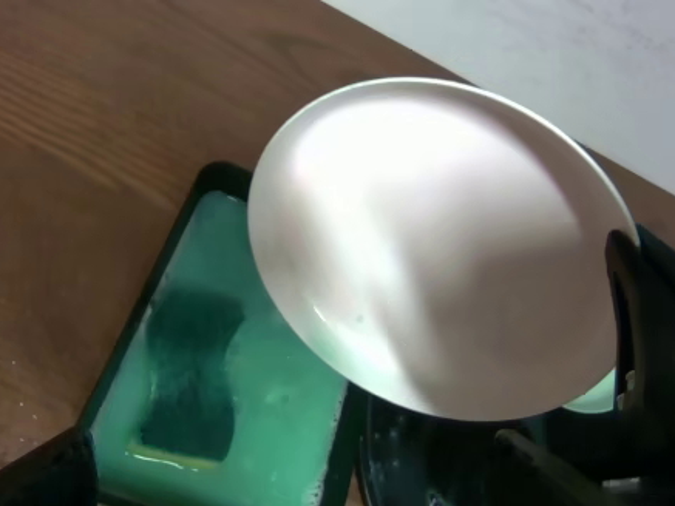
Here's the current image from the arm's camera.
[request] At what distance from the camera does the rectangular teal tray at [142, 333] appear, in cm?
[reply] 37.4 cm
[request] Is the rectangular teal tray at [142, 333] left or right of the gripper, and by how much, in cm?
[reply] left: 11.1 cm
[request] How much space is there between your fingertips and the dark sponge at [187, 371], in cm?
[reply] 29.3 cm
